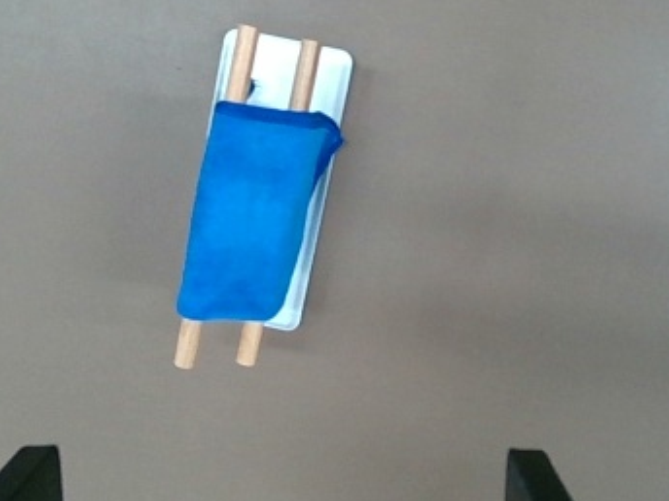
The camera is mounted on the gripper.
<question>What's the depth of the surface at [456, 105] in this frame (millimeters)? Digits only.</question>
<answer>621</answer>
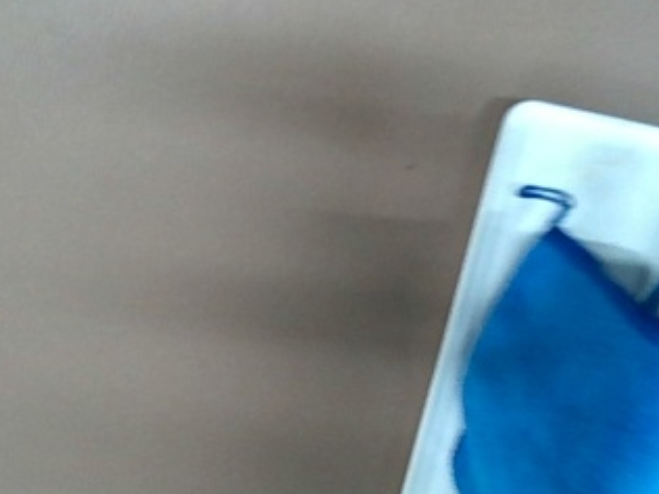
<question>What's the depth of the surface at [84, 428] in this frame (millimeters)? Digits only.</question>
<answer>396</answer>
